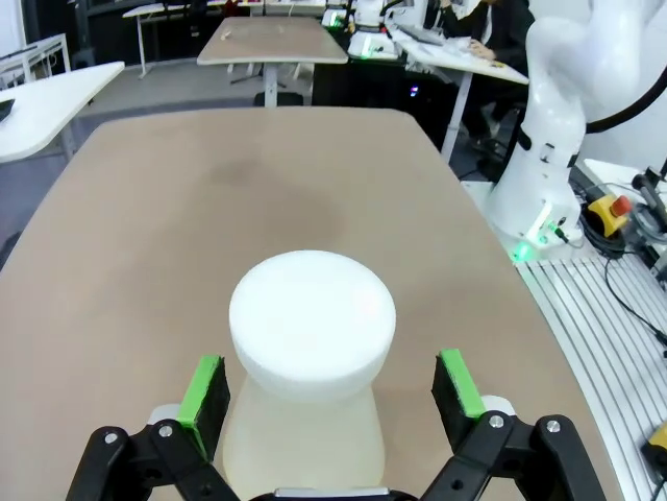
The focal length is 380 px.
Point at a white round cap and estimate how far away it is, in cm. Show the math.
Position in the image: (314, 315)
Endpoints: (230, 326), (394, 326)
Span in the image = 394 - 230 = 164 px
Physical span ≈ 4.8 cm
Distance = focal length * physical span / span in the image = 380 * 4.8 / 164 = 11.1 cm
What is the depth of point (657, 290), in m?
0.582
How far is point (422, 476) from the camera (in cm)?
22.6
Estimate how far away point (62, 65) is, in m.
2.882
